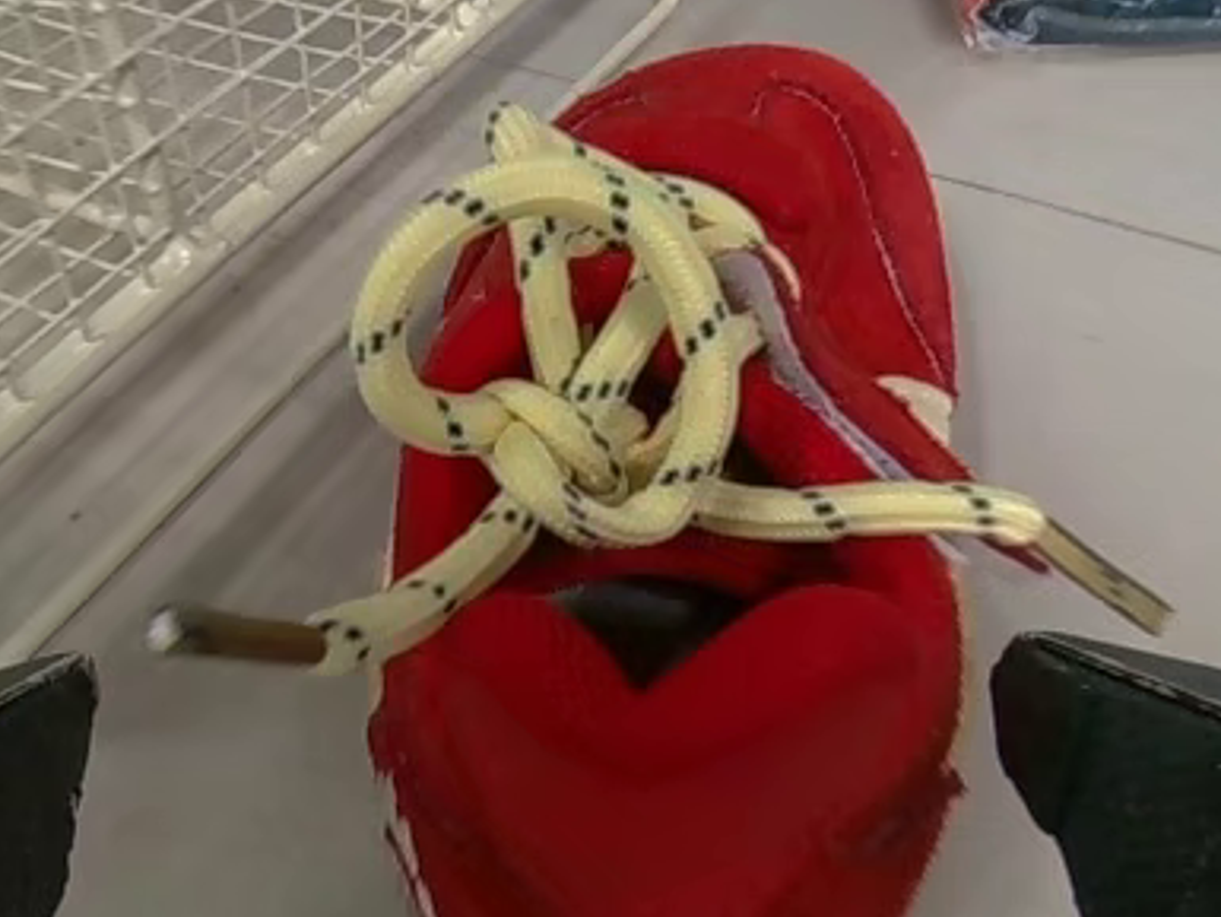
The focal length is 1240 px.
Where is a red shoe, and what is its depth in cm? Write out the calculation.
Location: (658, 731)
Edge pixels: (355, 361), (956, 721)
Size in pixels = sqrt((956 - 355)**2 + (721 - 361)**2) = 701 px
True size ~ 6.0 cm
Distance = focal length * true size / size in pixels = 1240 * 6.0 / 701 = 10.6 cm
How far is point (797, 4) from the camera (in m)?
0.253
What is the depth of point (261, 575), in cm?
16.8
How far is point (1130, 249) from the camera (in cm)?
19.3
